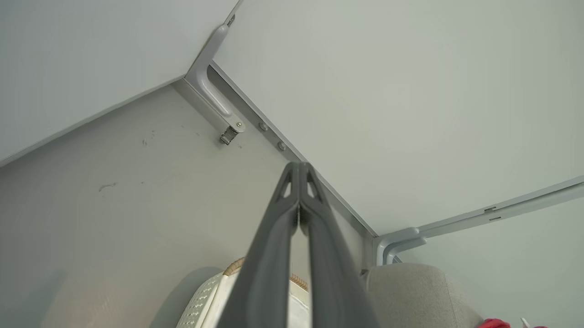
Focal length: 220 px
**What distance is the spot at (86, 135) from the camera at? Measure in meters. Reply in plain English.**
The distance from the camera to the spot at (86, 135) is 0.36 meters.

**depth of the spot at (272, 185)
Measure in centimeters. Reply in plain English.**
Along the camera's viewing axis, the spot at (272, 185) is 64 centimeters out.

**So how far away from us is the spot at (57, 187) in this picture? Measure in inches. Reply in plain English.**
The depth of the spot at (57, 187) is 12 inches.

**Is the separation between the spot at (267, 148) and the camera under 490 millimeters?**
No

